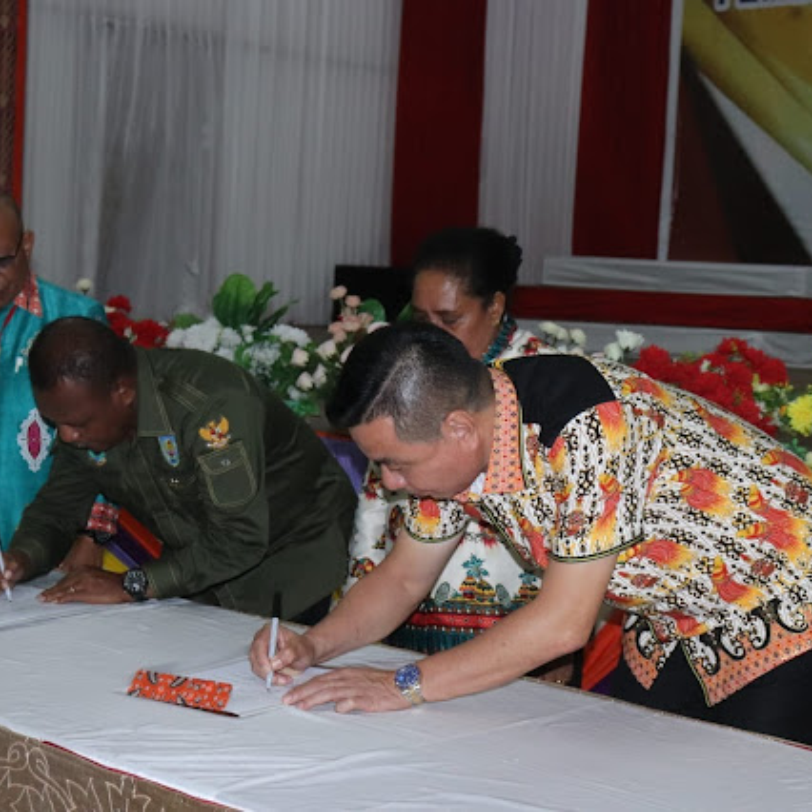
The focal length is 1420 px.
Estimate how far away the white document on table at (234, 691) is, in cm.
189.8
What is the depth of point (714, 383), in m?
3.268
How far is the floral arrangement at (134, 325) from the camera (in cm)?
399.4
